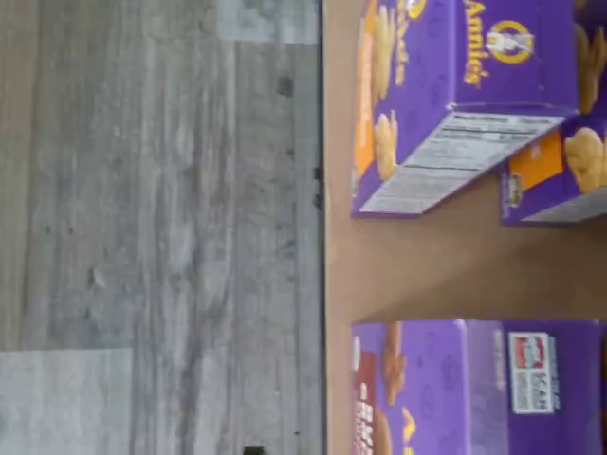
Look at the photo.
Who is nearer to the camera, the spot at x=406, y=67 or the spot at x=54, y=294? Answer in JSON.
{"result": "spot at x=406, y=67"}
If I drew a straight line from the spot at x=393, y=369 to the spot at x=54, y=294, how long would it be (inches)? Answer in JSON.
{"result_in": 11.2}
Which is more close to camera, the spot at x=297, y=168 or the spot at x=393, y=369? Answer in JSON.
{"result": "spot at x=393, y=369"}
How far is the spot at x=406, y=67 located from the spot at x=297, y=168 (inches)? Answer in JSON.
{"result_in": 8.7}
What's the depth of the spot at x=22, y=160 in this frame (inches)? Answer in JSON.
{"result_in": 17.4}
For this image, determine the depth of the spot at x=270, y=248. (Unit: inches) Answer in JSON.
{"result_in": 17.8}
Give me the depth of the spot at x=295, y=227. (Unit: inches) Answer in JSON.
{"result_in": 18.0}
